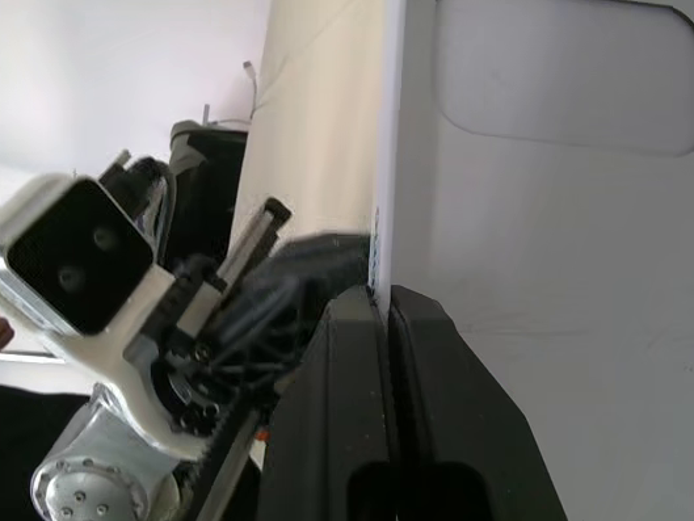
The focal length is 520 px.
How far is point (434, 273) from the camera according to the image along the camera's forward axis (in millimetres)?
119

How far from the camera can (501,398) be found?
6.6 centimetres

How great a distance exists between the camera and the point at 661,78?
14.8cm

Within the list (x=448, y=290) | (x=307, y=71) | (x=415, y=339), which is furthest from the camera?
(x=307, y=71)

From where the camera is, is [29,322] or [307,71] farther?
[307,71]

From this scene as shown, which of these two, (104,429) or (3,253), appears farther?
(104,429)

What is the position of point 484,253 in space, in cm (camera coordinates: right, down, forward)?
(3.3, -0.2, 12.4)

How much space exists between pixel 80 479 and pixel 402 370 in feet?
0.707

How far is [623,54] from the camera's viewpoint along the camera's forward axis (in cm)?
14.6

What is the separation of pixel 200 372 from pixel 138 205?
7.0 centimetres

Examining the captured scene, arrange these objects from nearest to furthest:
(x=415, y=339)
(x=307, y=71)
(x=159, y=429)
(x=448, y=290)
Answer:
1. (x=415, y=339)
2. (x=448, y=290)
3. (x=159, y=429)
4. (x=307, y=71)

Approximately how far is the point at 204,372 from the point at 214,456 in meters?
0.026

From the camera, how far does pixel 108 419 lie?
0.715ft

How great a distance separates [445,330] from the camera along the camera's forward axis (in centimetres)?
7.6

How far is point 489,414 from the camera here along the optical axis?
2.52 inches

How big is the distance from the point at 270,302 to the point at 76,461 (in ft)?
0.496

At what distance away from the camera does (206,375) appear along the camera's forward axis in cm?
16.3

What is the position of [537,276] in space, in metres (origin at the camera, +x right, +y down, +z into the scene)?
(0.046, 0.004, 0.126)

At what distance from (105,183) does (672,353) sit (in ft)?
0.599

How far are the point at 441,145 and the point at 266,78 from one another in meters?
0.529

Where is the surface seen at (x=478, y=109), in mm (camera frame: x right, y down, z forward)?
(34, -39, 133)

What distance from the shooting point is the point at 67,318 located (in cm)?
15.4

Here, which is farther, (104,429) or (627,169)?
(104,429)
